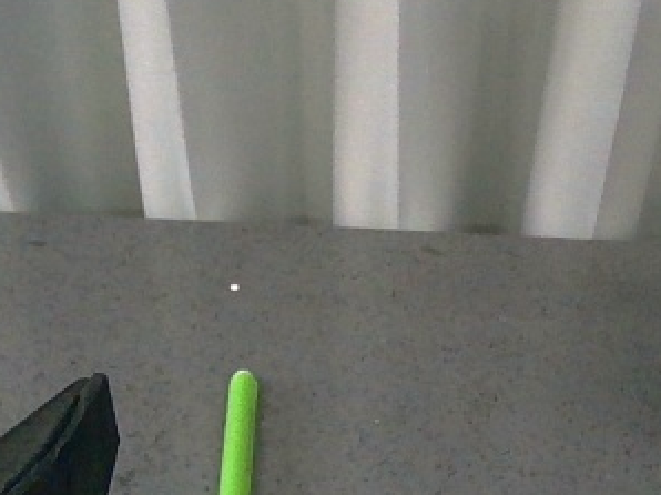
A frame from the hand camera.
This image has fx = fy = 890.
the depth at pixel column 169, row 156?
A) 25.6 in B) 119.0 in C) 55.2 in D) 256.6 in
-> A)
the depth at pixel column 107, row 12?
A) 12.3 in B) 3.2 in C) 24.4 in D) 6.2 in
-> C)
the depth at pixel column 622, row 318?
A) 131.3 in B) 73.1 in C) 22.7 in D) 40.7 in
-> C)
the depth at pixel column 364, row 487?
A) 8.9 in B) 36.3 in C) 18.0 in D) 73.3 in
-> C)
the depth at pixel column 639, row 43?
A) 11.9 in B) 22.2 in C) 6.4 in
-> B)
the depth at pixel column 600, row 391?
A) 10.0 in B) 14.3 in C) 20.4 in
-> C)
